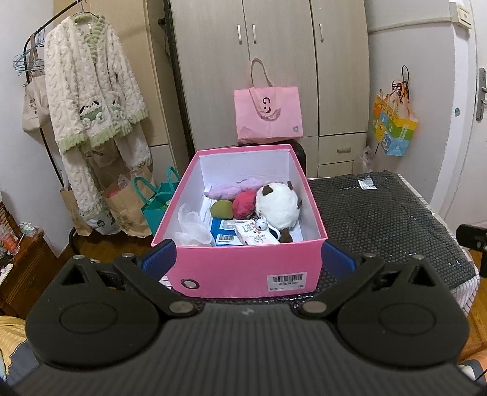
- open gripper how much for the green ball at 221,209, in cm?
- About 4.3 cm.
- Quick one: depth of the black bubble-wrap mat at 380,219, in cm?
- 39.5 cm or so.
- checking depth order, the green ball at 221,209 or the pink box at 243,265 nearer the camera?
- The pink box, it seems.
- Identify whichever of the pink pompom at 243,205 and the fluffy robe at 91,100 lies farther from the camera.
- It's the fluffy robe.
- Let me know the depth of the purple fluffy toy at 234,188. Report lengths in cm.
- The purple fluffy toy at 234,188 sits about 43.5 cm away.
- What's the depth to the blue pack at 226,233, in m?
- The depth is 0.384 m.
